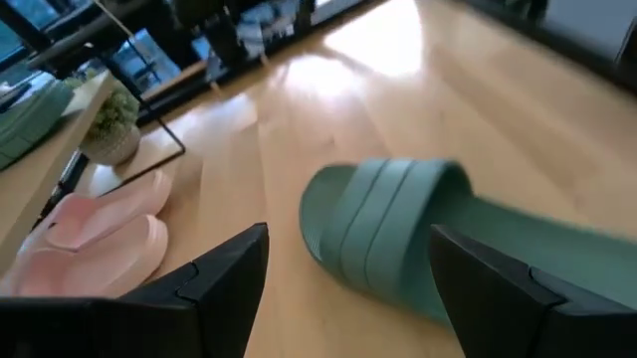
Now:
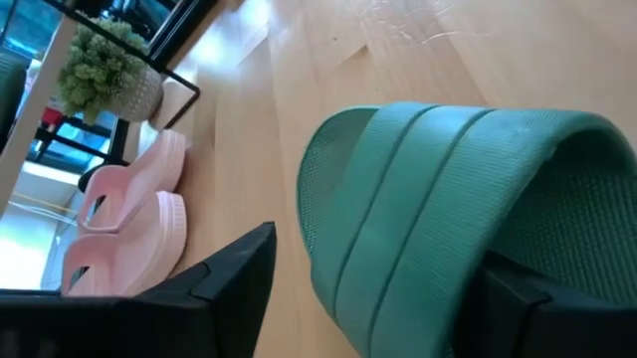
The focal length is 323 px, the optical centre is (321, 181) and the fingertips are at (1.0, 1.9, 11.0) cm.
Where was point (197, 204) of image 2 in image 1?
[178, 230]
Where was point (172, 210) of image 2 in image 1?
[158, 230]
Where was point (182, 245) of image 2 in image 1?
[160, 260]
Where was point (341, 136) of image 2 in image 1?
[335, 177]
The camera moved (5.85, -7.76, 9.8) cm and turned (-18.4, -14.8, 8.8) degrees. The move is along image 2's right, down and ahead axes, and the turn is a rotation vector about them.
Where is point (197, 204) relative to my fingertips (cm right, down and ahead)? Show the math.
In image 1: (178, 230)
Lens distortion: small
Corrected for the turn = (178, 230) rotated by (18.4, 14.8, -8.8) degrees = (271, 139)
Disparity in x = 271 - 197 = 74 px
Pixels from centre = 271 - 321 = -50 px
Depth = (focal length * move right - pixels from centre * move ahead) / disparity = (323 * 5.85 - (-50) * 9.8) / 74 = (1889.55 - (-490)) / 74 = 2379.55 / 74 = 32.2 cm
Right of the camera = (x - centre x) * depth / focal length = (197 - 321) * 32.2 / 323 = -12.4 cm
Down from the camera = (y - centre y) * depth / focal length = (204 - 181) * 32.2 / 323 = 2.3 cm
From the fingertips = (right, down, depth) - fingertips = (-12.4, 2.3, 32.2) - (1.0, 1.9, 11.0) = (-13.4, 0.4, 21.2) cm
Is that point where the fingertips would close? no
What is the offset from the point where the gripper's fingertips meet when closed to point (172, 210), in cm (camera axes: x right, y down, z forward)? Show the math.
In image 1: (158, 230)
Lens distortion: small
Corrected for the turn = (158, 230) rotated by (18.4, 14.8, -8.8) degrees = (254, 142)
Disparity in x = 254 - 172 = 82 px
Pixels from centre = 254 - 321 = -67 px
Depth = (focal length * move right - pixels from centre * move ahead) / disparity = (323 * 5.85 - (-67) * 9.8) / 82 = (1889.55 - (-656.6)) / 82 = 2546.15 / 82 = 31.1 cm
Right of the camera = (x - centre x) * depth / focal length = (172 - 321) * 31.1 / 323 = -14.3 cm
Down from the camera = (y - centre y) * depth / focal length = (210 - 181) * 31.1 / 323 = 2.8 cm
From the fingertips = (right, down, depth) - fingertips = (-14.3, 2.8, 31.1) - (1.0, 1.9, 11.0) = (-15.3, 0.9, 20.1) cm
Is that point where the fingertips would close? no
